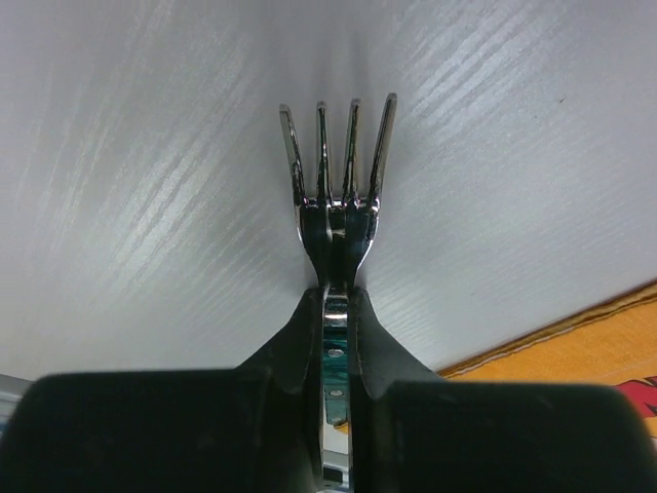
Operator: Is point (333,263) nearer the camera than point (138,309), or is it the reverse?
(1) point (333,263)
(2) point (138,309)
Robot: (1)
Operator: How far does point (308,124) lie from the point of view of this shot?
(1) 2.4 inches
(2) 5.8 inches
(3) 3.7 inches
Robot: (3)
Operator: Which of these is closer to the viewer: point (276,14) or point (201,256)?
(1) point (276,14)
(2) point (201,256)
Robot: (1)
Operator: In terms of distance from the camera, does point (577,283) exceed point (337,41)?
(1) Yes
(2) No
Robot: (1)
Operator: Determine the distance from point (337,41) to point (201,256).
(1) 3.2 inches
(2) 4.8 inches
Robot: (1)
